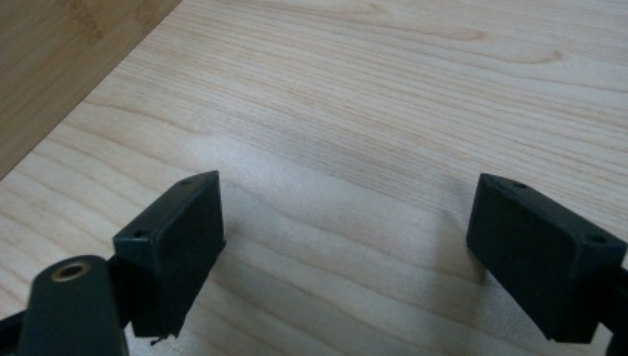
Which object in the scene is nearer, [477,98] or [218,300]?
[218,300]

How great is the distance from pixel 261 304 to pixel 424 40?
129 mm

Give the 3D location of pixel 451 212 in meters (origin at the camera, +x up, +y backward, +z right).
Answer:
(-0.011, -0.105, 0.045)

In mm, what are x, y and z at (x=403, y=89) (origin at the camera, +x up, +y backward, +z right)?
(36, -131, 37)

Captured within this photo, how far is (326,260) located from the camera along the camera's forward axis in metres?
0.099

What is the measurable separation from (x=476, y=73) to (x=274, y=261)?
0.368 ft

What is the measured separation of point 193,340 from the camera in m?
0.089

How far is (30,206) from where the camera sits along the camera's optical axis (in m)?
0.110

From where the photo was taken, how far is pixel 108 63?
0.138m

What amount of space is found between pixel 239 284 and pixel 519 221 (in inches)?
2.98

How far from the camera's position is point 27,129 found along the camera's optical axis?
118 mm

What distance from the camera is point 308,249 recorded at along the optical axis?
0.101 meters

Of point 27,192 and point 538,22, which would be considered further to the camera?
point 538,22

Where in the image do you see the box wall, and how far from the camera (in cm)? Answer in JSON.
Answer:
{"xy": [59, 51], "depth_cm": 12.0}

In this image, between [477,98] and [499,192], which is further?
[477,98]

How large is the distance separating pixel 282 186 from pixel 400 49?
3.29 inches

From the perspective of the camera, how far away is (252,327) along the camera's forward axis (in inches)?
3.56

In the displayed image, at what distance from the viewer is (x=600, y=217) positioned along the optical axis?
0.340ft
